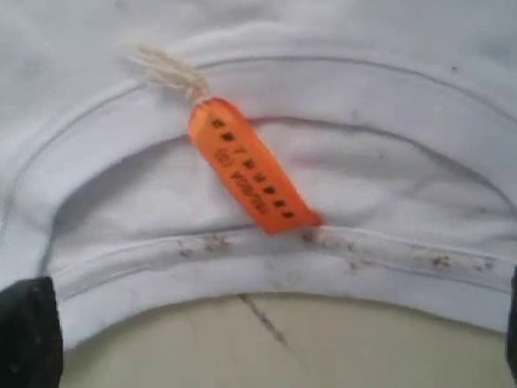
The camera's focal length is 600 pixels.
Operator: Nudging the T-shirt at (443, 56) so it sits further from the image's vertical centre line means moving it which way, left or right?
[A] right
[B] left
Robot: [A] right
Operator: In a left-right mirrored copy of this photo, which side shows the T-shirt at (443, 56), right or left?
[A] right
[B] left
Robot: [B] left
